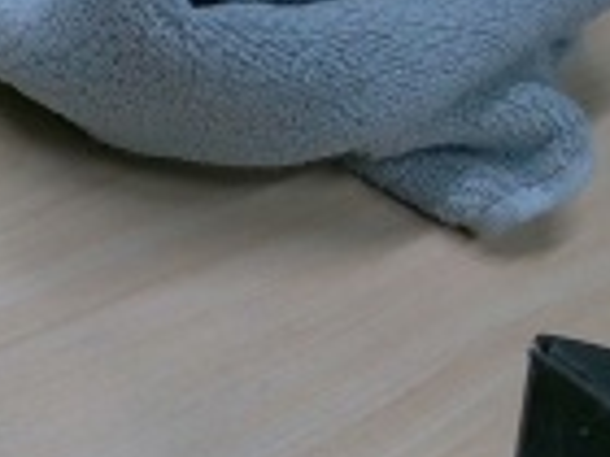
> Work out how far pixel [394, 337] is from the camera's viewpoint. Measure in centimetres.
21 centimetres.
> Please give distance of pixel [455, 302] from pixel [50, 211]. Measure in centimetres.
9 centimetres.
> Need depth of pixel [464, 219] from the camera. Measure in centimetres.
24 centimetres.
